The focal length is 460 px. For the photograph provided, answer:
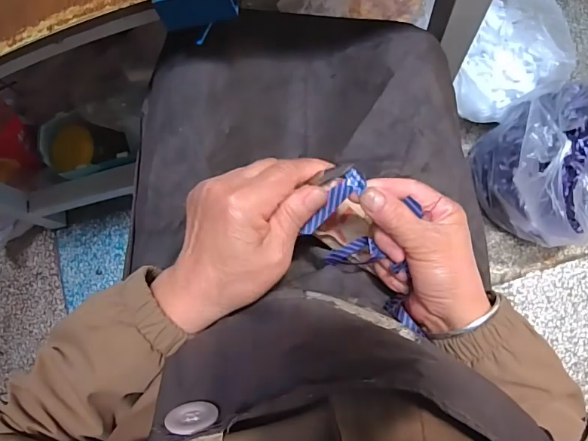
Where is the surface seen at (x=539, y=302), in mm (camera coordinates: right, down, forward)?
(553, 191, 934)

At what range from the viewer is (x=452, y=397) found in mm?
174

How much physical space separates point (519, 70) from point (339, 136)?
65.9cm

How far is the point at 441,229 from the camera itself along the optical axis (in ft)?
0.988

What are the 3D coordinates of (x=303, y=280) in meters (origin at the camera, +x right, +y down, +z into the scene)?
(0.007, 0.047, 0.365)

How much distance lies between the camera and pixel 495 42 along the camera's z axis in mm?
911

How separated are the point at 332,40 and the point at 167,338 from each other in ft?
1.209

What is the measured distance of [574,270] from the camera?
3.045 feet

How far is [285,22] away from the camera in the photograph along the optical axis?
1.654ft

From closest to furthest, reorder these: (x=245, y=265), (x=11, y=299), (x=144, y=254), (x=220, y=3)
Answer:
(x=245, y=265) < (x=220, y=3) < (x=144, y=254) < (x=11, y=299)

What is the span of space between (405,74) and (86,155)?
0.708m

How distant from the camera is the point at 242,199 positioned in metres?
0.285

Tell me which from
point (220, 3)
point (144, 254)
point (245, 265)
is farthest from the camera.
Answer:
point (144, 254)

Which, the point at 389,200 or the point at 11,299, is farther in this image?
the point at 11,299

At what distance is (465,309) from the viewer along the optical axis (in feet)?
0.988

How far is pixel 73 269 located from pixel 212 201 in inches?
38.11

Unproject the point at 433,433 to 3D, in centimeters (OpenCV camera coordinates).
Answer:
(6.0, 9.8, 18.7)

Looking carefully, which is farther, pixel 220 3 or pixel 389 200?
pixel 220 3

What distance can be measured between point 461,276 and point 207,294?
16.8cm

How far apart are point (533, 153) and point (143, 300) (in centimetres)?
71.8

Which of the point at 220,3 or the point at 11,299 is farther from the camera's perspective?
the point at 11,299

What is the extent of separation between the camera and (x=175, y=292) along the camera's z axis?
301 mm

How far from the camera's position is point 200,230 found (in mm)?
301
